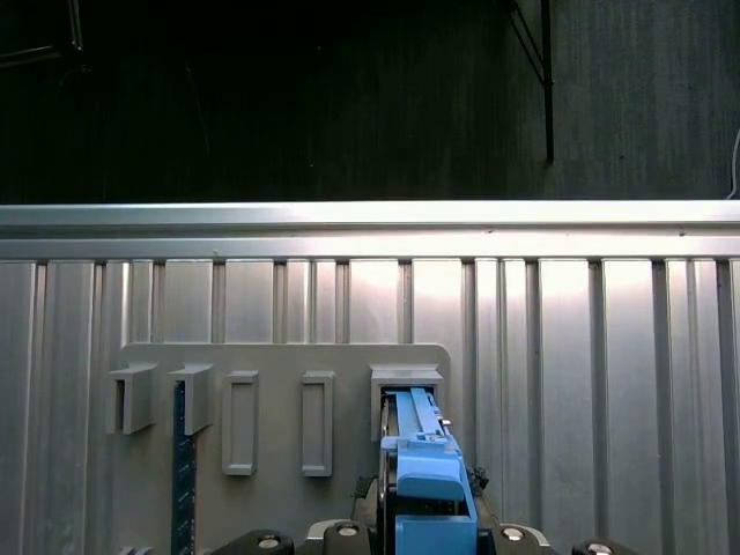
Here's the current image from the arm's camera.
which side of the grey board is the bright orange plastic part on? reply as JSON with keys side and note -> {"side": "right", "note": "the plastic part is light blue, not orange"}
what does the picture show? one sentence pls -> A light blue plastic part sits at a slot on the right of a grey board, which lies against a ribbed silver metal surface with a dark area behind it.
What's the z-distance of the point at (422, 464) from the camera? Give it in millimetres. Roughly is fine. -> 128
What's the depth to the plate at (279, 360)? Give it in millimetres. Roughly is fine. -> 277
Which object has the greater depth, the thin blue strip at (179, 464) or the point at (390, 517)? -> thin blue strip at (179, 464)
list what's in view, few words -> Grey slotted board, light blue plastic part, dark blue strip, ribbed metal surface, gripper parts
